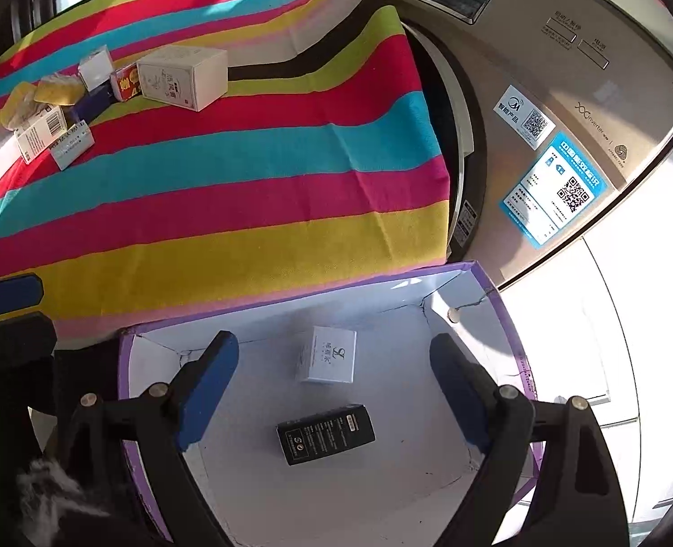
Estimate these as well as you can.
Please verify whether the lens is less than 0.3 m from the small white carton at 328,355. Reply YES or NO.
YES
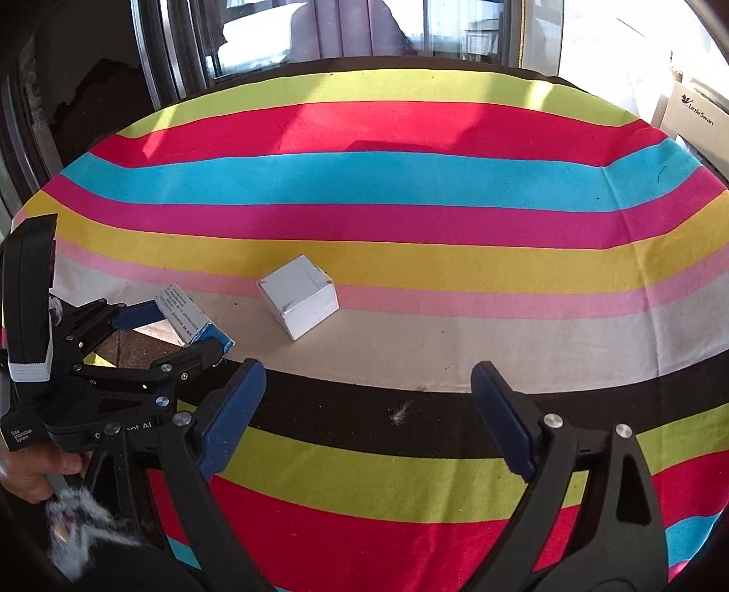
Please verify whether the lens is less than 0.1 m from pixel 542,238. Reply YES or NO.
NO
